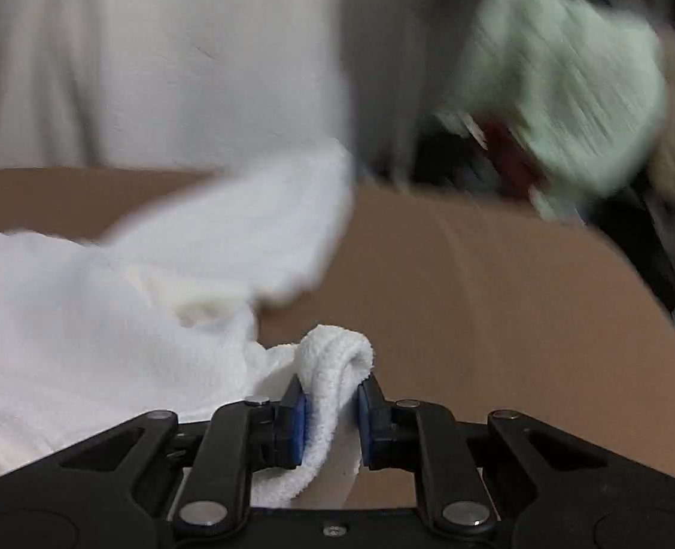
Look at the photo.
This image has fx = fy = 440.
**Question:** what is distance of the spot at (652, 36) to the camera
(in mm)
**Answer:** Estimated at 903 mm.

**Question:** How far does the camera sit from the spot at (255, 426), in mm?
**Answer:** It's 97 mm away.

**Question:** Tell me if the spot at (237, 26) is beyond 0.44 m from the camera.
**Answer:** yes

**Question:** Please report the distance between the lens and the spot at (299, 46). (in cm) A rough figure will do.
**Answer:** It's 84 cm away.

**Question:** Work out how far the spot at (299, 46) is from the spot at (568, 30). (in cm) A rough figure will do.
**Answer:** About 71 cm, straight-line.

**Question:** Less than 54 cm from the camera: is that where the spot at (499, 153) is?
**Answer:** no

